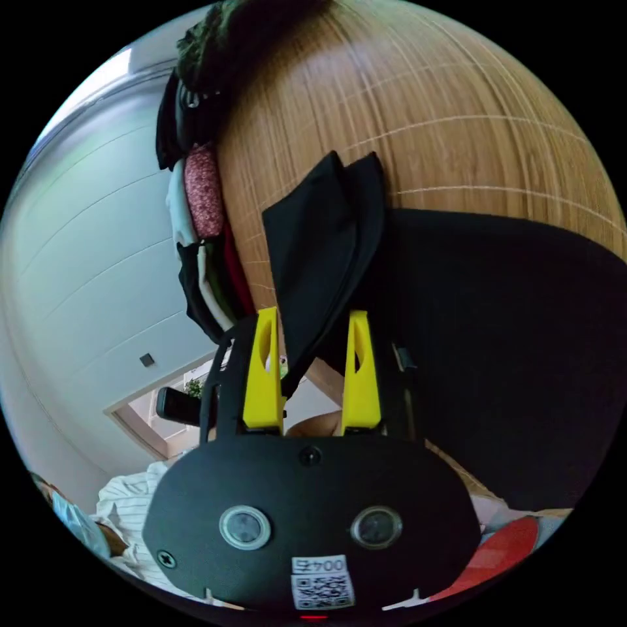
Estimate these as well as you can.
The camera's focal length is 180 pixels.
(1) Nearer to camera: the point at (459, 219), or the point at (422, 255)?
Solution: point at (459, 219)
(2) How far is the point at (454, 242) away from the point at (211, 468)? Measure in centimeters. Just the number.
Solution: 16.6
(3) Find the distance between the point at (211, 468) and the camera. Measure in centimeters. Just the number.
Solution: 3.9
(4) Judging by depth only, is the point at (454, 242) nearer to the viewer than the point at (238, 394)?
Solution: No
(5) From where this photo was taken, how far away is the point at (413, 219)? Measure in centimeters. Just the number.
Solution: 11.3
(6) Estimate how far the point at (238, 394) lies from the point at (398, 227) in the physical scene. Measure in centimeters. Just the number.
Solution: 15.2
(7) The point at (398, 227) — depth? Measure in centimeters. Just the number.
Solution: 12.5
